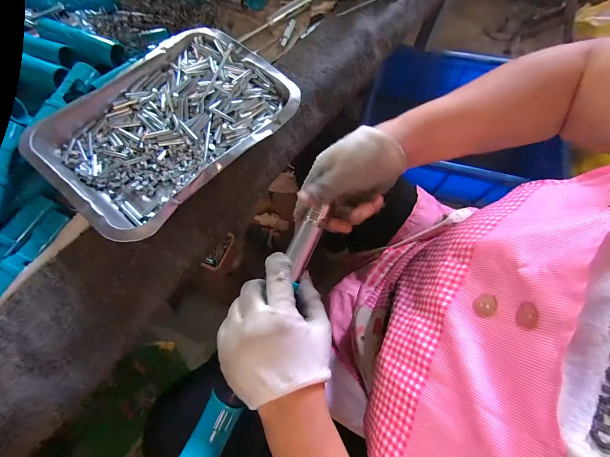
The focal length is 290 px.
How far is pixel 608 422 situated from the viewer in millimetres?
130

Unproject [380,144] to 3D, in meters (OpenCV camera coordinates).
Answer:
(0.068, -0.076, 0.258)

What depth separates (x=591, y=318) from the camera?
153mm

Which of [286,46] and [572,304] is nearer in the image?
[572,304]

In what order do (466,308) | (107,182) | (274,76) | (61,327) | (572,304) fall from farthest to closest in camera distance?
(274,76) > (107,182) > (61,327) > (466,308) > (572,304)

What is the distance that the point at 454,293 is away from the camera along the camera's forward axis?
0.220 metres

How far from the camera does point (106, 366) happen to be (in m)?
0.273

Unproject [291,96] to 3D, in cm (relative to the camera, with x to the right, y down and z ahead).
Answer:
(-1.5, -14.8, 32.5)

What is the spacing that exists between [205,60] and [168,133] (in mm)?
107

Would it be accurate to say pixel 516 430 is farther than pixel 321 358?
No

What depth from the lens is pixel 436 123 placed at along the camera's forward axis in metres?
0.280

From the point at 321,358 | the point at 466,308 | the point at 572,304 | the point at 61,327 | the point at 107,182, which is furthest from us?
the point at 107,182

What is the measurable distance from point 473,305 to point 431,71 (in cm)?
61.0

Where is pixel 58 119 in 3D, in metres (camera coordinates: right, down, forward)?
(-0.258, -0.115, 0.303)

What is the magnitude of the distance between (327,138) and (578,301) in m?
0.331

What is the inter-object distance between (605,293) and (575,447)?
7.9 centimetres

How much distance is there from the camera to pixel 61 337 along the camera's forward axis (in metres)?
0.258

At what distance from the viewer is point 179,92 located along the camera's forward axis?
12.96 inches

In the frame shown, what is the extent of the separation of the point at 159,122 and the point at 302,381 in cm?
29.8

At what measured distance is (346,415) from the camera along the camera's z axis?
36.1 centimetres

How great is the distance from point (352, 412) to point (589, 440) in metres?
0.275

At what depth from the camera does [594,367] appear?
143 millimetres
